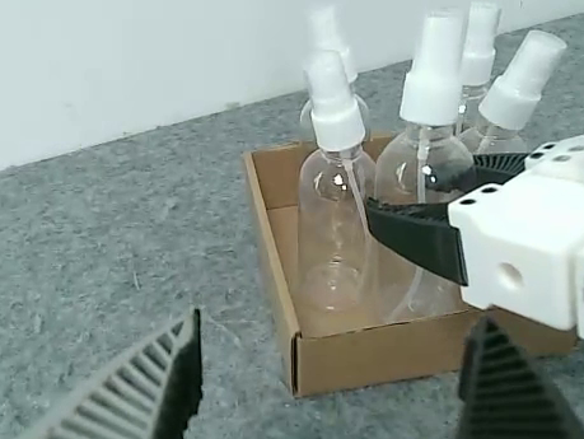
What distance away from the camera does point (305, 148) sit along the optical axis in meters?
0.37

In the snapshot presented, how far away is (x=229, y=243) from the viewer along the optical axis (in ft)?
1.26

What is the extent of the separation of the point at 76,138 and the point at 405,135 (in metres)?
0.32

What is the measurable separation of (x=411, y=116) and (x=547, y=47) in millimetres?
79

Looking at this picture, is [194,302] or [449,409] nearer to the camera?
[449,409]

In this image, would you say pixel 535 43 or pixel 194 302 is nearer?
pixel 535 43

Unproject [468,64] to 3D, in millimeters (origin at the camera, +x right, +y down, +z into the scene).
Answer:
(97, -85, 323)

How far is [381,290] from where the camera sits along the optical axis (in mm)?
324

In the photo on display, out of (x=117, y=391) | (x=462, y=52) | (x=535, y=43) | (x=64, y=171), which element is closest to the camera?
(x=117, y=391)

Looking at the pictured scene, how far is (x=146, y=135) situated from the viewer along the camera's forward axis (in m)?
0.50

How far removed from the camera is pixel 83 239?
391mm

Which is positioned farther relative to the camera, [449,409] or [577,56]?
[577,56]

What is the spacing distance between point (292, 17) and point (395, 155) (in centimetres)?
29.9

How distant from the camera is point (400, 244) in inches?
9.08

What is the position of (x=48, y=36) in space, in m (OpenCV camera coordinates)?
(-0.182, -0.137, 0.425)

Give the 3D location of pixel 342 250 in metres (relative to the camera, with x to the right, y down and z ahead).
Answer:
(0.027, 0.016, 0.310)

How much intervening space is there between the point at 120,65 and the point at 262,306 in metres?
0.25

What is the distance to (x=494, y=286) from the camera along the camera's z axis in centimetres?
19.6

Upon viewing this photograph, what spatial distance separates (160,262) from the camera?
1.220 feet

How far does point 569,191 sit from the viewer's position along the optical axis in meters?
0.19

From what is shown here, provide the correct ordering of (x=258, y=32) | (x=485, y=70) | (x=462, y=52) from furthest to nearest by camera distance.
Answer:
1. (x=258, y=32)
2. (x=485, y=70)
3. (x=462, y=52)

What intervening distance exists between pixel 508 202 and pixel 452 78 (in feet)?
0.21

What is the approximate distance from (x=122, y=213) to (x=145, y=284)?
78 mm
